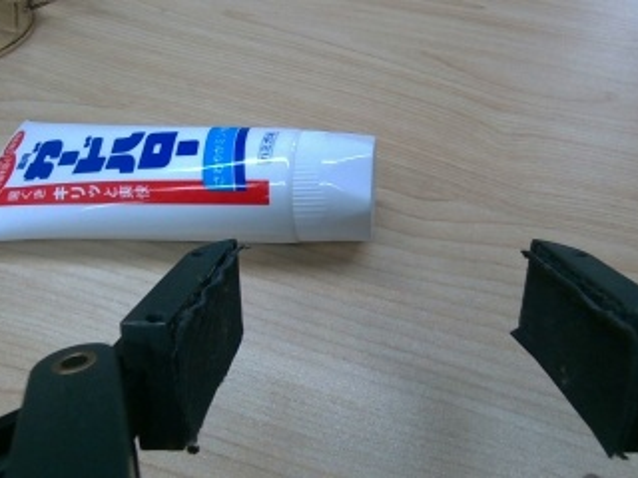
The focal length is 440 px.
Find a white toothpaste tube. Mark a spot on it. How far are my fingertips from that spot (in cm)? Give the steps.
Where the fingertips would meet: pixel (378, 263), depth: about 11.2 cm
White toothpaste tube: pixel (84, 182), depth: about 14.6 cm
Ahead = object depth - fingertip depth = 14.6 - 11.2 = 3.4 cm
Right of the fingertips: about -9.6 cm
Down from the fingertips: about -2.6 cm
Distance = sqrt(ahead^2 + right^2 + down^2) = sqrt(3.4^2 + (-9.6)^2 + (-2.6)^2) = 10.5 cm
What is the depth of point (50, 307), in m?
0.15
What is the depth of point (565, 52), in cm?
23.4
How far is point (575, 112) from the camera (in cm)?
20.7
